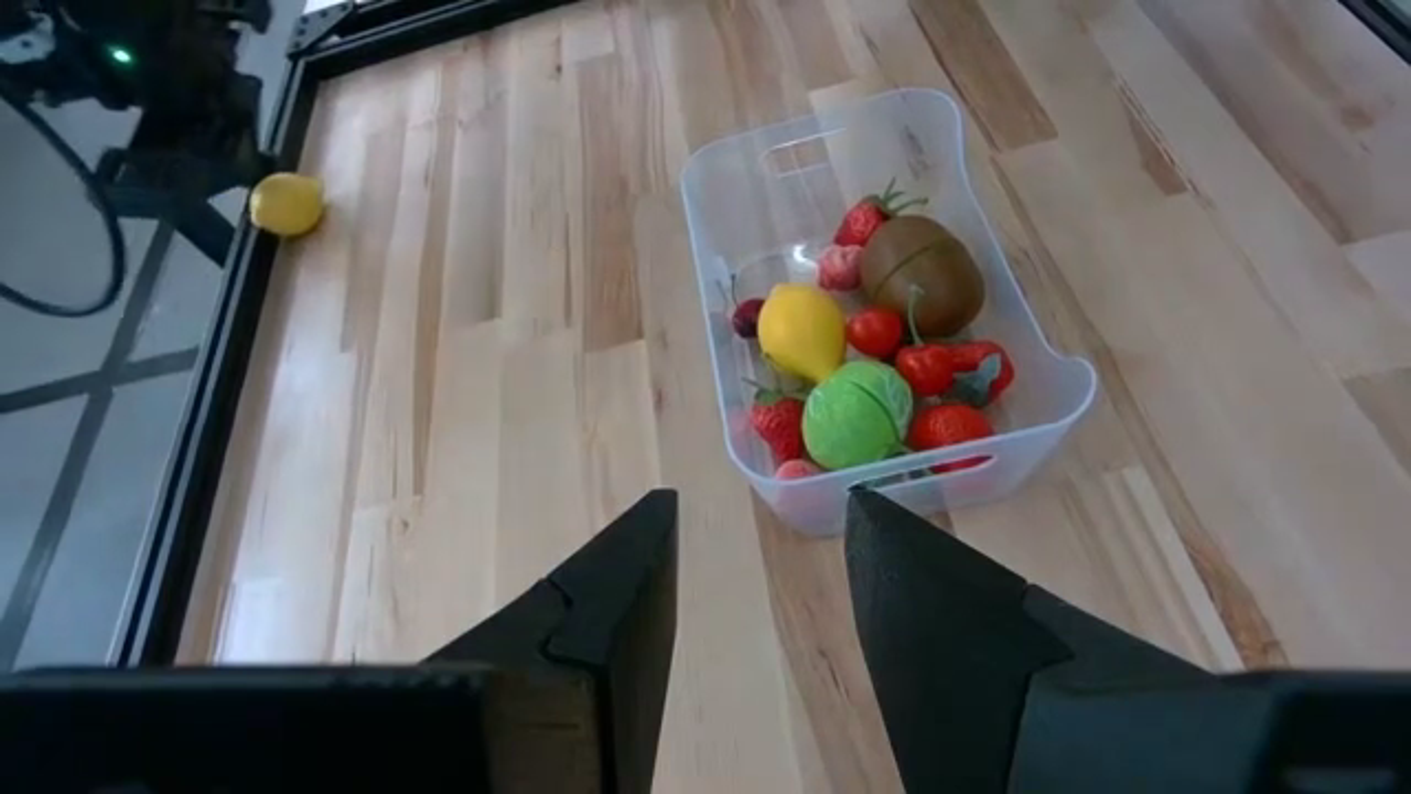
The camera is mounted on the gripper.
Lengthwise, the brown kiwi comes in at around 6.3 centimeters.
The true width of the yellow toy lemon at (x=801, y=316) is 4.3 centimeters.
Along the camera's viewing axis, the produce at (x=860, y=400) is 30.3 centimeters out.
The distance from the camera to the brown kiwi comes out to 33.3 centimeters.
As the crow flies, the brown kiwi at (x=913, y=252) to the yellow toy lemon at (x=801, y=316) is 6.0 centimeters.
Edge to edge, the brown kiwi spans 4.5 centimeters.
